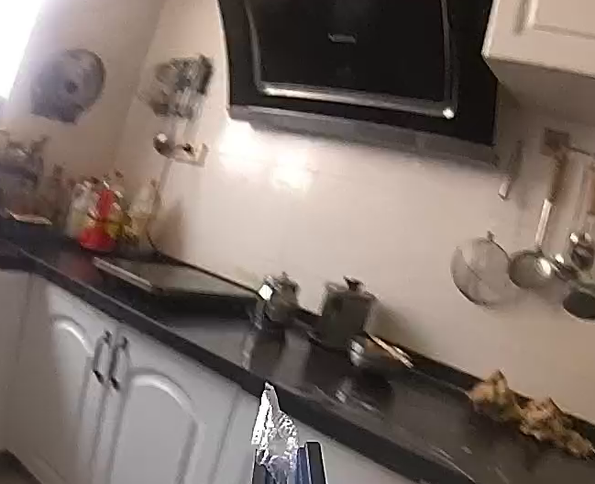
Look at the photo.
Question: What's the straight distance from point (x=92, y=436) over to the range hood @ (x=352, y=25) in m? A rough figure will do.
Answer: The estimated distance from the range hood @ (x=352, y=25) to point (x=92, y=436) is 1.3 m.

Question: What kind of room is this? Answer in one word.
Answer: Kitchen

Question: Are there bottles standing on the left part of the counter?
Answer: Yes, there are several bottles on the left part of the counter.

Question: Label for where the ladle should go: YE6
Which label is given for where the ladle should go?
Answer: Label YE6

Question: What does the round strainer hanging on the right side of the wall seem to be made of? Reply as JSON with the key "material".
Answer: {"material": "metal"}

